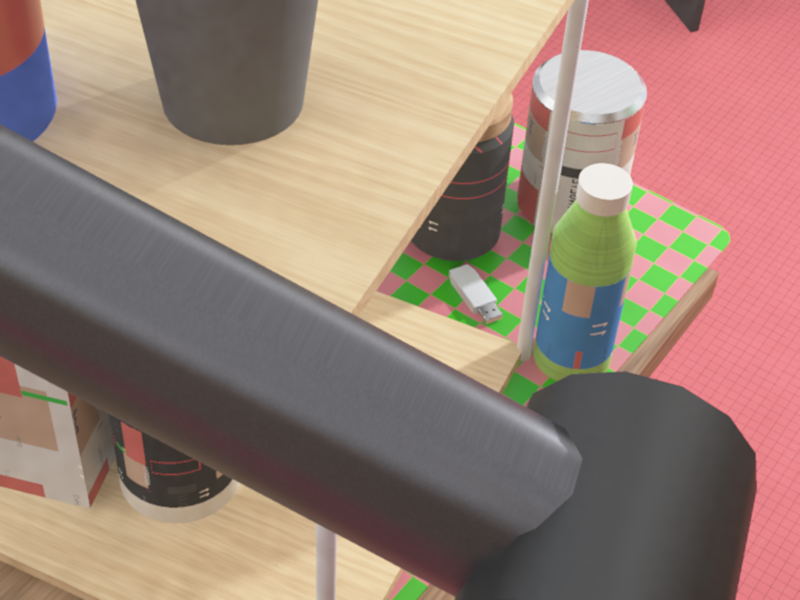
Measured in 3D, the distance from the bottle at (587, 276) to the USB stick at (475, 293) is 0.125 meters.
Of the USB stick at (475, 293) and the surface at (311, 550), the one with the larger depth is the USB stick at (475, 293).
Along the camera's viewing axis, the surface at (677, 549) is 0.342 meters out.
